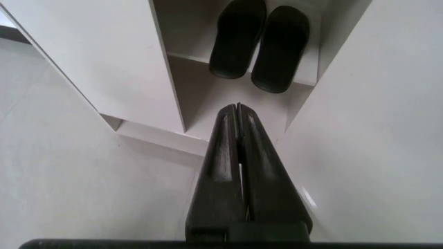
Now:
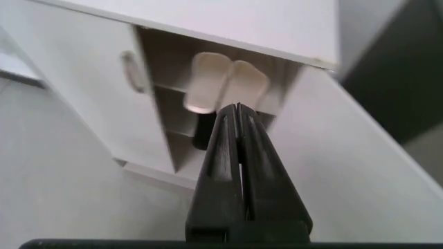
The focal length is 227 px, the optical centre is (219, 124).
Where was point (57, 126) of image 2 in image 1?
[40, 88]
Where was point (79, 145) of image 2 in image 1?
[65, 109]
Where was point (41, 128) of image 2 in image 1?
[22, 91]
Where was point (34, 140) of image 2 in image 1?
[13, 105]
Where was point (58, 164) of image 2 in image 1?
[39, 131]
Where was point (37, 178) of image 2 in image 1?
[12, 147]
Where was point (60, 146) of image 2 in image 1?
[43, 110]
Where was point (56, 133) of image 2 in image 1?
[39, 95]
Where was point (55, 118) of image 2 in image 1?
[38, 79]
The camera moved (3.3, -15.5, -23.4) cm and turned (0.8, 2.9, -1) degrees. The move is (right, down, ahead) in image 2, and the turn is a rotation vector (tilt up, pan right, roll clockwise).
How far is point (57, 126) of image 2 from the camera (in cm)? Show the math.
In image 1: (40, 88)
Lens distortion: small
Without the rotation = (40, 88) rotated by (-0.8, -2.9, 1) degrees = (22, 86)
Disparity in y = 86 − 126 = -40 px
Pixels from centre = 86 − 124 = -38 px
Depth = (focal length × move down − pixels from centre × move ahead) / disparity = (227 × (-15.5) − (-38) × (-23.4)) / (-40) = (-3518.5 − 889.2) / (-40) = -4407.7 / (-40) = 110.2 cm
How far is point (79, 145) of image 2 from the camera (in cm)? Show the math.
In image 1: (65, 109)
Lens distortion: small
Without the rotation = (65, 109) rotated by (-0.8, -2.9, 1) degrees = (48, 109)
Disparity in y = 109 − 145 = -36 px
Pixels from centre = 109 − 124 = -15 px
Depth = (focal length × move down − pixels from centre × move ahead) / disparity = (227 × (-15.5) − (-15) × (-23.4)) / (-36) = (-3518.5 − 351) / (-36) = -3869.5 / (-36) = 107.5 cm
